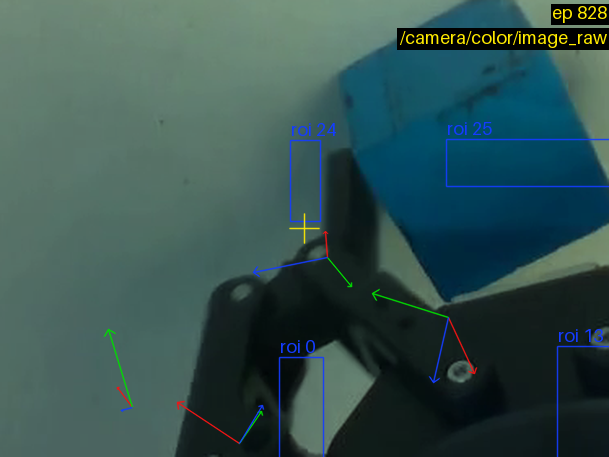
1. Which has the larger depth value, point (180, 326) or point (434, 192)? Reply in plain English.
My answer is point (180, 326).
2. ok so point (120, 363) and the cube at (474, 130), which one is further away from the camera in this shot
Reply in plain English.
My answer is point (120, 363).
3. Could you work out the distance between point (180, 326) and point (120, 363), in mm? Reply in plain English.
Estimated: 24 mm.
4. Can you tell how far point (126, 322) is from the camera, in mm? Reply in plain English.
306 mm from the camera.
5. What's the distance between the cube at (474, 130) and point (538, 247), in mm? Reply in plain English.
My estimate is 32 mm.
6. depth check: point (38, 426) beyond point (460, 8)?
yes
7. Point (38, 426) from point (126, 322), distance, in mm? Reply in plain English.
Estimated: 51 mm.
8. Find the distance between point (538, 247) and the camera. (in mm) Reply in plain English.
Approximately 220 mm.
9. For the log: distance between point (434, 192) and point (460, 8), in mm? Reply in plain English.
They're about 62 mm apart.
